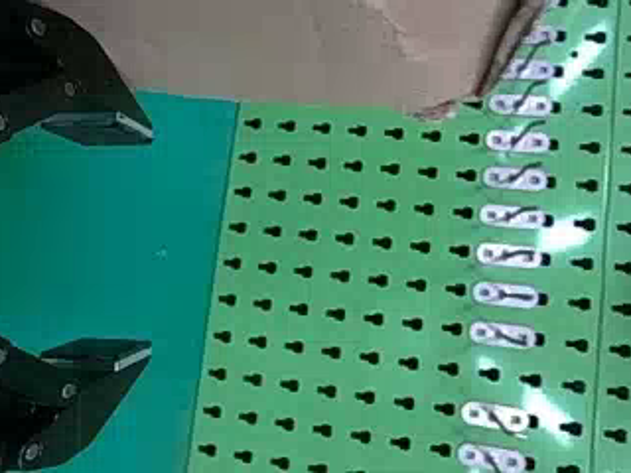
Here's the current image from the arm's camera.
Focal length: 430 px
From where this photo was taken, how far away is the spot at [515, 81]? ~57.5 cm.
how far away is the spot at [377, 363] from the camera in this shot ~57.3 cm.
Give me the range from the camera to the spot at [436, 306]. ~55.8 cm.
